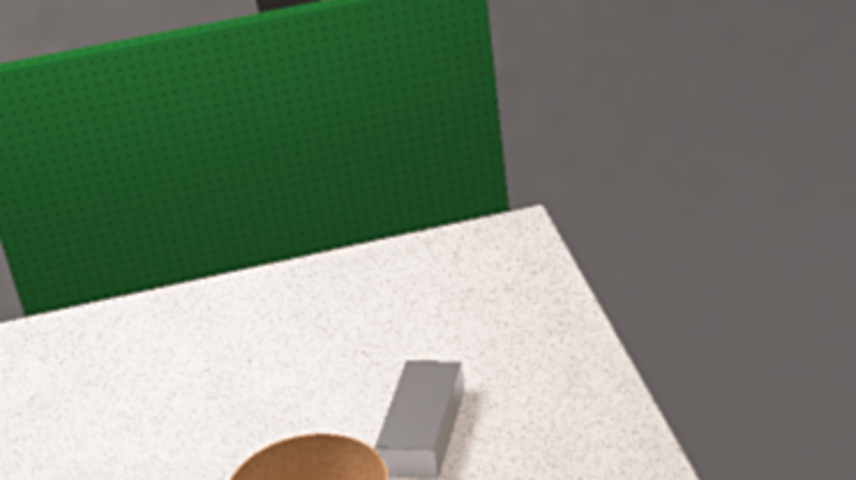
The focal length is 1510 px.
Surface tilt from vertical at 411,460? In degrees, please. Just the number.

2

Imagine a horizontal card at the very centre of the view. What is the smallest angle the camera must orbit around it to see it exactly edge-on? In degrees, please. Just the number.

32

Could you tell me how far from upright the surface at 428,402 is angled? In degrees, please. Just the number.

90

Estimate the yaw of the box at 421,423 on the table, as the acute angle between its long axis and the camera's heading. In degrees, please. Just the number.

17

